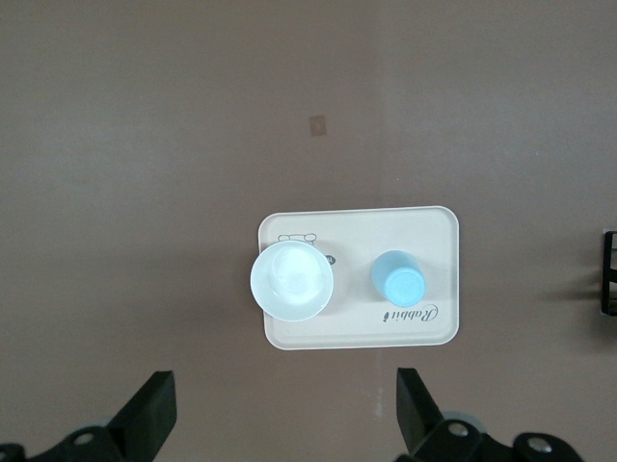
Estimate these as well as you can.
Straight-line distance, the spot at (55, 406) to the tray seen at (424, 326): 0.64 metres.
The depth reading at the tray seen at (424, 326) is 0.59 metres.
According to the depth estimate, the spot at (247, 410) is 0.62 metres from the camera.
